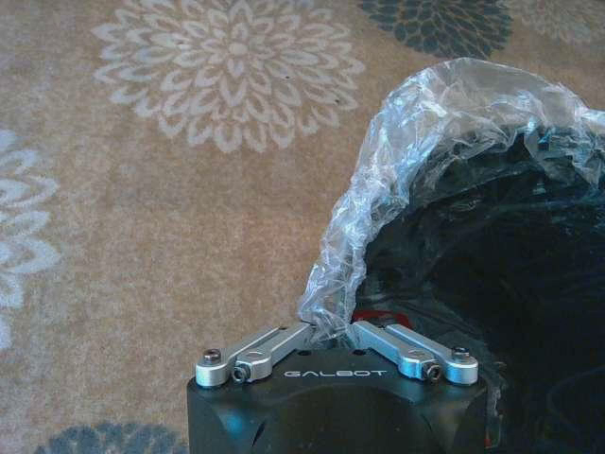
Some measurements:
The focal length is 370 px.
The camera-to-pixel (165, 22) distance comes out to 644 millimetres.
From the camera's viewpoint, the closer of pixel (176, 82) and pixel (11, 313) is pixel (11, 313).
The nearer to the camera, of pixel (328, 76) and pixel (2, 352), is pixel (2, 352).
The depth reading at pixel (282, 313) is 465 millimetres.
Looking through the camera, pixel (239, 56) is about 641 millimetres away.
